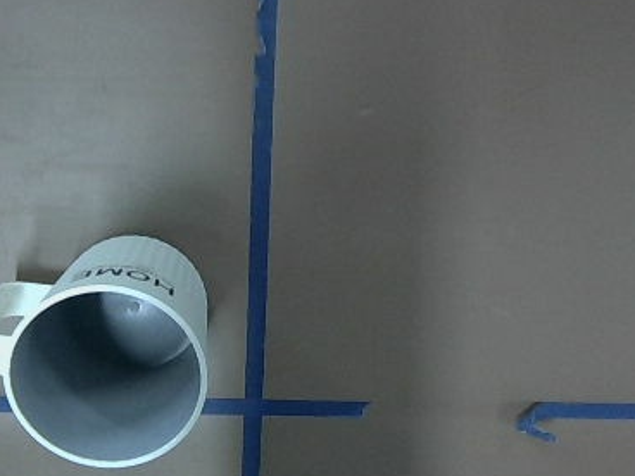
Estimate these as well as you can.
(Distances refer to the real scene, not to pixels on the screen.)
<question>Can you estimate how far the point at 38,93 is from the point at 252,433?</question>
<answer>Approximately 214 millimetres.</answer>
<question>Is the point at 318,45 more than 500 millimetres from where the picture was taken? (yes/no)</question>
<answer>No.</answer>
<question>What's the depth of the point at 622,413 in this frame?</question>
<answer>Approximately 468 millimetres.</answer>
<question>Distance of the point at 254,88 from the lens?</question>
<answer>Approximately 397 millimetres.</answer>
<question>From where this photo was taken, how far away is the point at 38,93?</question>
<answer>Approximately 386 millimetres.</answer>
<question>Is the point at 496,142 more than 200 millimetres from where the picture was taken? (yes/no)</question>
<answer>Yes.</answer>
<question>Camera distance of the point at 252,433?</question>
<answer>Approximately 448 millimetres.</answer>
